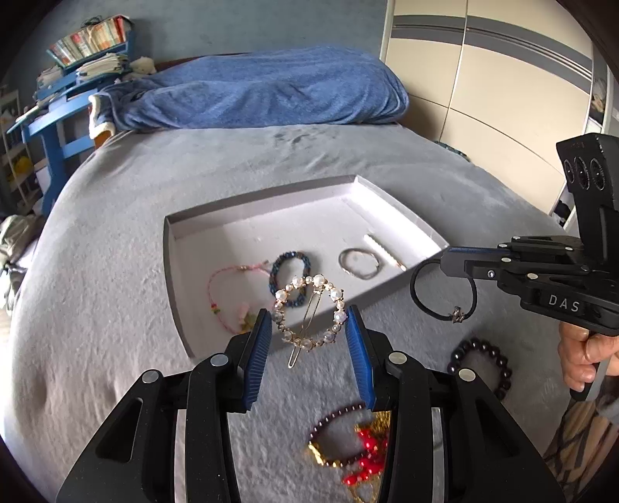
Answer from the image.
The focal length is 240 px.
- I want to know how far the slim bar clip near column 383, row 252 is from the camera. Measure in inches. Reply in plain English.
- Approximately 10.9 inches.
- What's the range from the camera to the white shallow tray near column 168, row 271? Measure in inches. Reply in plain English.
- The depth is 7.5 inches.
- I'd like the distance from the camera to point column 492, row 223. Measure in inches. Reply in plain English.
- 15.2 inches from the camera.
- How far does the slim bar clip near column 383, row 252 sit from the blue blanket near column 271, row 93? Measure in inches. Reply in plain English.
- They're about 32.3 inches apart.
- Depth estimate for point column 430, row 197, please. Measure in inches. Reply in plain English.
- 16.7 inches from the camera.
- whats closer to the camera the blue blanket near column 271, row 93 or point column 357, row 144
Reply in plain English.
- Pretty sure it's point column 357, row 144.
